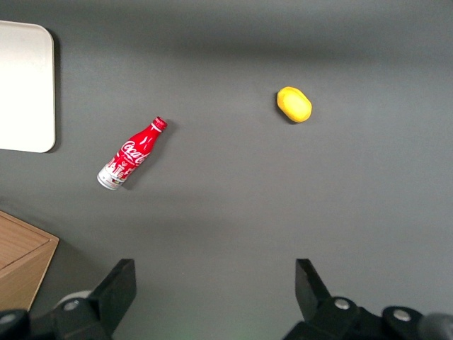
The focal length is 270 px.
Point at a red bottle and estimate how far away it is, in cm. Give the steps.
Position in the image: (134, 151)
Edge pixels: (103, 185), (163, 120)
Apparent size = sqrt((163 - 103)**2 + (185 - 120)**2) = 88 px
Real size ~ 19.1 cm
Distance from the camera = focal length * real size / apparent size = 270 * 19.1 / 88 = 58.6 cm
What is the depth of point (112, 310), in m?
0.114
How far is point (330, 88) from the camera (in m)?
0.587
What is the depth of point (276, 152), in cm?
61.3
